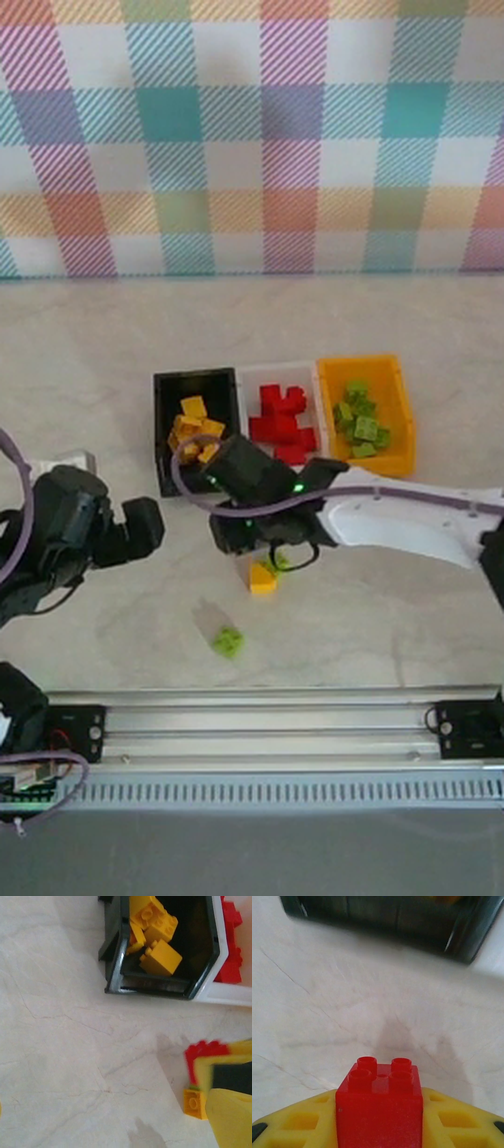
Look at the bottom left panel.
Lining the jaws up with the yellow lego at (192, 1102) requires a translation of 114 millimeters right and 129 millimeters down.
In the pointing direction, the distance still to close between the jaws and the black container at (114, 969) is 153 millimeters.
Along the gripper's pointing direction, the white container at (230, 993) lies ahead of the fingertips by 198 millimeters.
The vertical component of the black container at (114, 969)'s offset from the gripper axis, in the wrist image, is 27 millimeters up.
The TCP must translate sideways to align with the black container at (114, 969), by 14 millimeters right.
